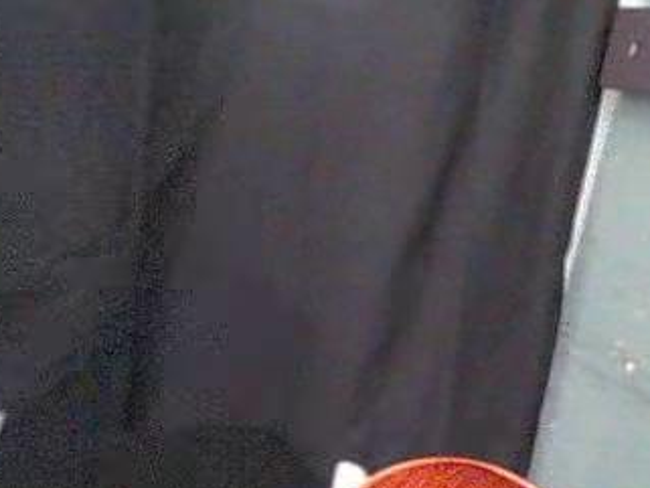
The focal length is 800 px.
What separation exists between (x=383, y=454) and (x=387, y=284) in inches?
9.11

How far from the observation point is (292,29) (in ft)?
2.698

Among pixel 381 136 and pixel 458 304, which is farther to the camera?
pixel 458 304

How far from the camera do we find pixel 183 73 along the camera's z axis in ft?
2.619

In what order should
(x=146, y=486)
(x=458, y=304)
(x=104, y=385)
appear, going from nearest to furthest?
(x=146, y=486) < (x=104, y=385) < (x=458, y=304)

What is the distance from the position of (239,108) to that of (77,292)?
0.814 feet

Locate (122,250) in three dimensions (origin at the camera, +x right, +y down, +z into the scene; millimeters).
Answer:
(-203, 6, 824)

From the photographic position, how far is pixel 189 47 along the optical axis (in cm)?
79.2

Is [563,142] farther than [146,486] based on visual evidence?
Yes

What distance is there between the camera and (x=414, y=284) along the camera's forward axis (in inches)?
37.23

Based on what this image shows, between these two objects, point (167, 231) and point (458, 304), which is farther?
point (458, 304)

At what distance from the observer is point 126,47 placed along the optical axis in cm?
76.3

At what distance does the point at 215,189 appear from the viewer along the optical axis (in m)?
0.853

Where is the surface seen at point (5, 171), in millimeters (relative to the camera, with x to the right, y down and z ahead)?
(-294, -67, 763)

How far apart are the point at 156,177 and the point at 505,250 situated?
406 millimetres

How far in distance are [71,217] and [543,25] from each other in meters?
0.541

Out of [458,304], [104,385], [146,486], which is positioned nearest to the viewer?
[146,486]

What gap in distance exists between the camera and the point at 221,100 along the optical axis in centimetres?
82.4

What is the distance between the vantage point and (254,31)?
0.812m

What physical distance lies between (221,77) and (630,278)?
0.495 metres

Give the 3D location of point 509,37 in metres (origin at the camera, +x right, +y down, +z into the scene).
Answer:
(0.207, -0.231, 0.881)

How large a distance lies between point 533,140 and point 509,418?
337 mm

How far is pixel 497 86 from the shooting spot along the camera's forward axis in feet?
2.935
